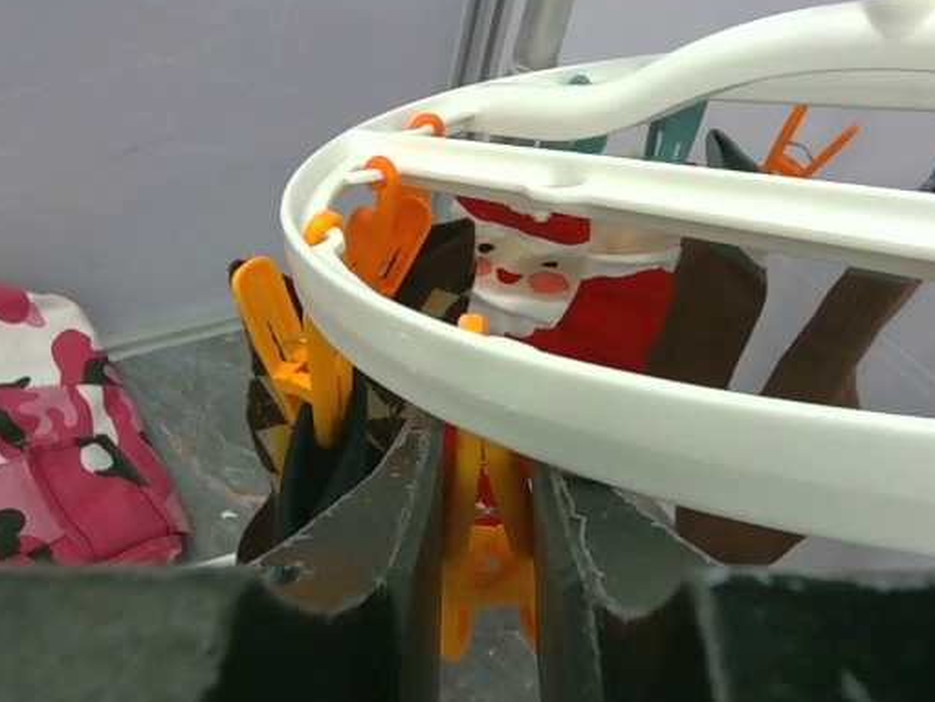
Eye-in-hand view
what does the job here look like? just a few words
handling clips on a sock hanger
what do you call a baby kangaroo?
a joey
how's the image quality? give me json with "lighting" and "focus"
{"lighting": "fairly even, bright enough to see everything", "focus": "a bit soft, with the nearest parts of the gripper blurry"}
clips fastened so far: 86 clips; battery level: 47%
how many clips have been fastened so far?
86 clips have been fastened so far.
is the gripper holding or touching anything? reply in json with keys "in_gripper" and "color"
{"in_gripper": "a plastic clip, between the fingers", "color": "yellow-orange"}
